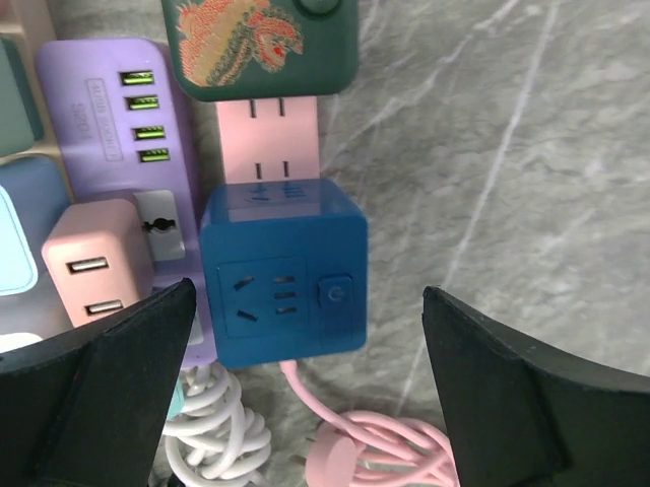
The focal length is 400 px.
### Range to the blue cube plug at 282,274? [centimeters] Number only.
14.2

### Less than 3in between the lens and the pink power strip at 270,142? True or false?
False

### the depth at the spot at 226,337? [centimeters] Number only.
14.7

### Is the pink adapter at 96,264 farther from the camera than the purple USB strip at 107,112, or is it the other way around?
purple USB strip

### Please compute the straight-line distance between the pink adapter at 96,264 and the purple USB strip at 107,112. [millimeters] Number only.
67

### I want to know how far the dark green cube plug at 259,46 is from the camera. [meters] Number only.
0.114

